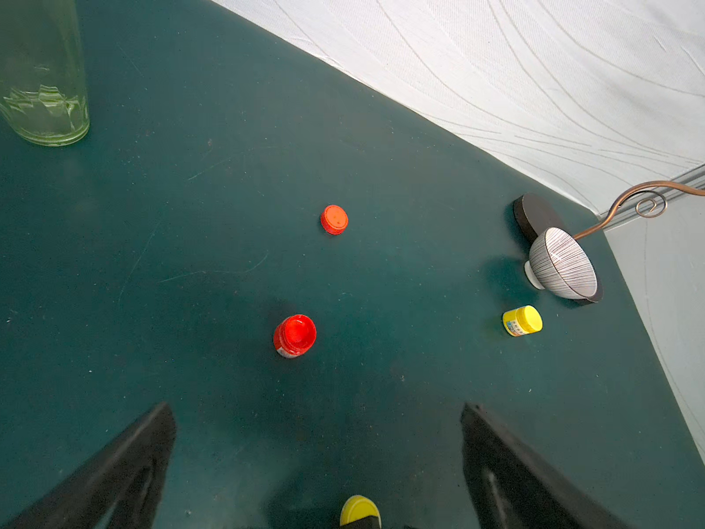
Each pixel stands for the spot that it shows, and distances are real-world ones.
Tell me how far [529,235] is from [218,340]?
55.6cm

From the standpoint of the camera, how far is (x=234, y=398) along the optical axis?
0.241m

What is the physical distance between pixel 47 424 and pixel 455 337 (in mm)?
396

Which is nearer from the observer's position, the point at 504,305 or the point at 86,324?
the point at 86,324

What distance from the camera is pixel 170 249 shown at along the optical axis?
0.844ft

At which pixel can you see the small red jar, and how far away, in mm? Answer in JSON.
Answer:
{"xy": [294, 336], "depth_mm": 256}

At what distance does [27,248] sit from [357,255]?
30.5cm

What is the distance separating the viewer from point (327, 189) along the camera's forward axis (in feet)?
1.262

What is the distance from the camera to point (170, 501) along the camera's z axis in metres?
0.197

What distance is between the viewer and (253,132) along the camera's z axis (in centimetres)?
35.8

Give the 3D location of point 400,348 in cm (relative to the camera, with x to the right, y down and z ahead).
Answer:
(5.2, 8.9, 34.5)

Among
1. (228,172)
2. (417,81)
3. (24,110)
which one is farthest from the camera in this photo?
(417,81)

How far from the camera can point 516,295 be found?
49.4 centimetres

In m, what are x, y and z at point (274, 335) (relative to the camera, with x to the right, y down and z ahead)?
(-0.075, 0.062, 0.275)

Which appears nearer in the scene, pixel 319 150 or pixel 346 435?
pixel 346 435

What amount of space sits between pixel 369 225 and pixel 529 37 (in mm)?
387

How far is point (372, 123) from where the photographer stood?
1.616 feet

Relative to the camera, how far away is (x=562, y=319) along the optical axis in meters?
0.529
